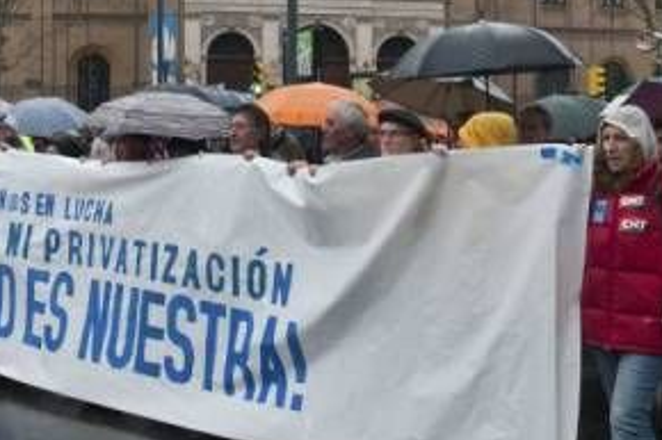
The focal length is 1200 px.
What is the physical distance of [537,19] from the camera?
52633mm

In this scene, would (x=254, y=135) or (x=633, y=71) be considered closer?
(x=254, y=135)

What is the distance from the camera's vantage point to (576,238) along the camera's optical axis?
15.9ft

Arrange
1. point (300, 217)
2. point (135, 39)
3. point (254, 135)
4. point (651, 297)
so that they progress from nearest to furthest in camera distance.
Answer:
point (651, 297), point (300, 217), point (254, 135), point (135, 39)

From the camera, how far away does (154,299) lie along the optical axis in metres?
6.74

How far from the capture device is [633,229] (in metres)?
4.76

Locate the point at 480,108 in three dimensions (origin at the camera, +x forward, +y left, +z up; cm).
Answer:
(1301, -164, 122)

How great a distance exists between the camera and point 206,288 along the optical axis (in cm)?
645

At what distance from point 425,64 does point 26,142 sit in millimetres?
5033

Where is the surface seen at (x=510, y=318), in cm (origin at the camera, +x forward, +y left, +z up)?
(501, -75, -41)

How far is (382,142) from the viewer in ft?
19.9

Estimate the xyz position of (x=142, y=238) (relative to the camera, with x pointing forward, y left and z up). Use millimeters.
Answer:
(6906, 1069, -101)

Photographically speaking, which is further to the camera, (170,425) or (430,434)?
(170,425)

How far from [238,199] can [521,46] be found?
497 centimetres

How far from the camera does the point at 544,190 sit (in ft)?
16.0

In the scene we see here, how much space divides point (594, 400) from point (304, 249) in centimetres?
256

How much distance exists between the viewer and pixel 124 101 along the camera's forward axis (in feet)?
27.5

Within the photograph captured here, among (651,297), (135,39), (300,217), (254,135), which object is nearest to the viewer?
(651,297)

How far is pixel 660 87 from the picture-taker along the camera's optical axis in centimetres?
789

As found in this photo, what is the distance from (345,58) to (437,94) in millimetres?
33880

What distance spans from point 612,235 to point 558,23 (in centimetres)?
5057

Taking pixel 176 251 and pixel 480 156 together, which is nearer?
pixel 480 156

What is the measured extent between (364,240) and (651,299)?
5.05ft
